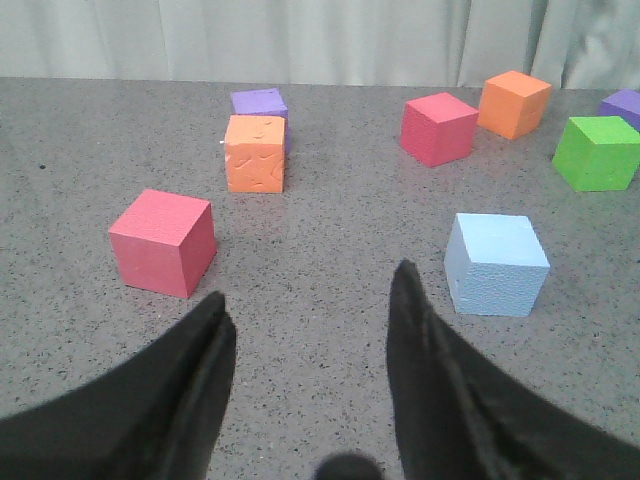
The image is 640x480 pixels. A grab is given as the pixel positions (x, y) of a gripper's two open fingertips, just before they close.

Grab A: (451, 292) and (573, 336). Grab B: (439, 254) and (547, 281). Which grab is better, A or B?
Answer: B

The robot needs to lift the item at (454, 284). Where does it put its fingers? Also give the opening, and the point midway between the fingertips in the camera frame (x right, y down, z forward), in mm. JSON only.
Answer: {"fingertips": [[438, 249], [547, 285]], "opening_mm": 89, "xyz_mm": [142, 41, 411]}

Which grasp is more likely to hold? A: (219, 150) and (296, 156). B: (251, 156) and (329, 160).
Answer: A

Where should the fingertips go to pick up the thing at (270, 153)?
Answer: [[220, 152], [294, 154]]

